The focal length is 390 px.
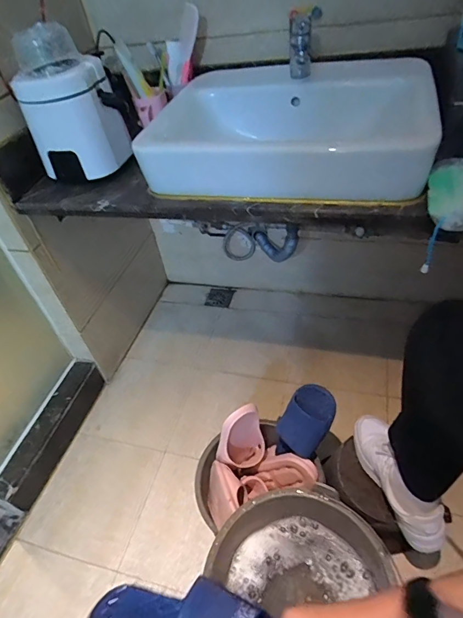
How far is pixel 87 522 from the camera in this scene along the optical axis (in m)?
0.966

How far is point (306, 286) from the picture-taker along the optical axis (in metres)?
1.455

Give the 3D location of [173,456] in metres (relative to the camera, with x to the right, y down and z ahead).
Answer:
(-0.160, 0.407, 1.078)

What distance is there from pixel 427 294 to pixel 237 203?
851mm

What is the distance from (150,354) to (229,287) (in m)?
0.425

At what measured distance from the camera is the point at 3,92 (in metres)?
0.818

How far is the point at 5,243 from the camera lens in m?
0.926

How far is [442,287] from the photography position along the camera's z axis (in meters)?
1.221

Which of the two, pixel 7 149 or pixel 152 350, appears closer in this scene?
pixel 7 149

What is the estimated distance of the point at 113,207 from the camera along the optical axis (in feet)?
2.598

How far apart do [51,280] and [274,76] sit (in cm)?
73.9

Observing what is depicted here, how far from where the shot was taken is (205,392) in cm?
120.0

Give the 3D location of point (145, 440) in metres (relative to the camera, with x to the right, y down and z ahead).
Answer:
(-0.249, 0.380, 1.124)

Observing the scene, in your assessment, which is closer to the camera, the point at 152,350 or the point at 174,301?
the point at 152,350

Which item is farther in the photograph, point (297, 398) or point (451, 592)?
point (297, 398)

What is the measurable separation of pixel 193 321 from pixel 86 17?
0.975 meters

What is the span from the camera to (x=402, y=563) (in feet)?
2.769

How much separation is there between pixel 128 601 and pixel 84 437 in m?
0.691

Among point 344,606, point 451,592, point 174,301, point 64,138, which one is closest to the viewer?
point 451,592

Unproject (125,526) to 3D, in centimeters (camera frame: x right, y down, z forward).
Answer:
(-25.9, 53.0, 95.3)

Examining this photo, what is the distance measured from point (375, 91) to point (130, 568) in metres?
1.159

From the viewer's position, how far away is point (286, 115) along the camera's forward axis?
89.5 cm

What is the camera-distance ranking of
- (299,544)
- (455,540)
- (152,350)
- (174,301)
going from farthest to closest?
(174,301), (152,350), (455,540), (299,544)
